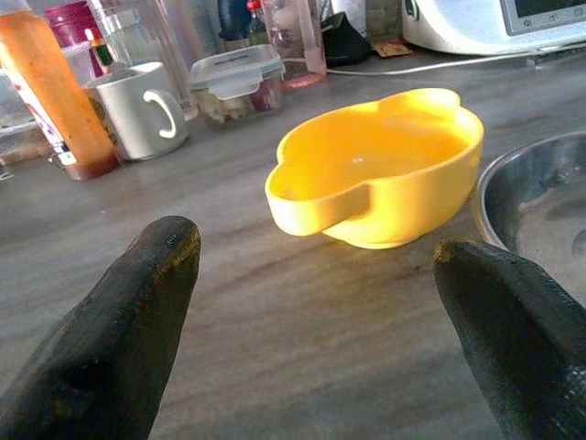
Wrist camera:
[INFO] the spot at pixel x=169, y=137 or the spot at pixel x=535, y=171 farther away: The spot at pixel x=169, y=137
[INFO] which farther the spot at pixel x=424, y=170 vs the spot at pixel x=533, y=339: The spot at pixel x=424, y=170
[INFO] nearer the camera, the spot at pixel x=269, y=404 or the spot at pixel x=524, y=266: The spot at pixel x=524, y=266
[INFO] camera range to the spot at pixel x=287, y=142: 8.1 inches
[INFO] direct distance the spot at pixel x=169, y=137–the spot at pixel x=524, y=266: 14.6 inches
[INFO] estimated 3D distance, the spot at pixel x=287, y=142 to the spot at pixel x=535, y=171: 5.1 inches
